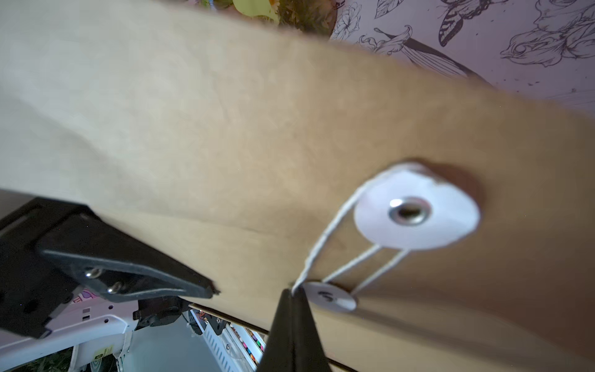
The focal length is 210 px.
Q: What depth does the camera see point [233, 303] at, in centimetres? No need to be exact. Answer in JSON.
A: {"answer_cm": 15}
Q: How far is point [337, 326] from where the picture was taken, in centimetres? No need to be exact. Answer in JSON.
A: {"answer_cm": 11}
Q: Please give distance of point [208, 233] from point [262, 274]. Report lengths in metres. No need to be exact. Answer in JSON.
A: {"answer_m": 0.03}
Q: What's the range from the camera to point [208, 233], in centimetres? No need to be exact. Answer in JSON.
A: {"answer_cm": 8}
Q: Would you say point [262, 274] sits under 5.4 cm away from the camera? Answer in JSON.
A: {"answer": false}
